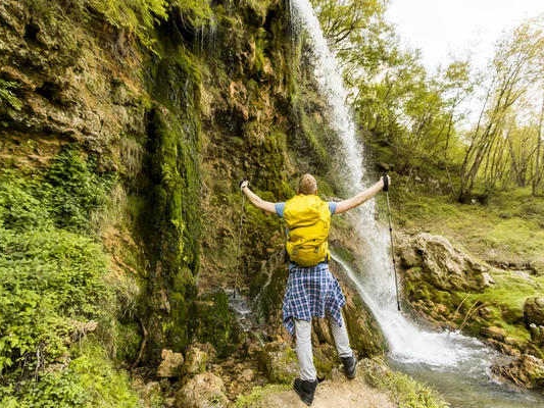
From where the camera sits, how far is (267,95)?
10.1 metres

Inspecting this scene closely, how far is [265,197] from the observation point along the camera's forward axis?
8649mm

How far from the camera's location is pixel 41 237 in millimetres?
2751

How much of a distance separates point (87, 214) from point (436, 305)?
10.3m

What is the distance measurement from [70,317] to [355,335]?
17.0 feet

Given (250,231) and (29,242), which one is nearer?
(29,242)

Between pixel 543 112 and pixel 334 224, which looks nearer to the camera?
pixel 334 224

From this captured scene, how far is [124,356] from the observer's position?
3.75 m

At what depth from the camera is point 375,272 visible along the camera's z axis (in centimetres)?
1000

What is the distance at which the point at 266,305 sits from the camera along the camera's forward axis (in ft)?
19.3

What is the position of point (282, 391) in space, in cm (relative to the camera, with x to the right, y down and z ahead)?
(13, 235, 321)

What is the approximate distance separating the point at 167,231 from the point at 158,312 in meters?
1.37

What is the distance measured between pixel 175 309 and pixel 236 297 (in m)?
2.12

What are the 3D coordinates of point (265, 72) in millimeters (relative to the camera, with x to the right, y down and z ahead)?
(-221, -4957, 9696)

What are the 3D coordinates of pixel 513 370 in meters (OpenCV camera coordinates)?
(5.17, 3.57, 5.34)

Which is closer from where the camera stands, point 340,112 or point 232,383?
point 232,383

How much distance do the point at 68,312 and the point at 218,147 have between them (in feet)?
20.7

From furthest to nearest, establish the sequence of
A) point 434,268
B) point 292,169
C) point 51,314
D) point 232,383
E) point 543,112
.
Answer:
point 543,112 → point 292,169 → point 434,268 → point 232,383 → point 51,314

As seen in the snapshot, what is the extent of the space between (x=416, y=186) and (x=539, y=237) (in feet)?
24.8

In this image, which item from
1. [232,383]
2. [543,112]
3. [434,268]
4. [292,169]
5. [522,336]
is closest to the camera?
[232,383]

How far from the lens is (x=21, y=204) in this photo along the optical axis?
2.94 meters

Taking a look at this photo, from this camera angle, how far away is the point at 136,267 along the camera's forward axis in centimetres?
420

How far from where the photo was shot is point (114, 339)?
11.2ft
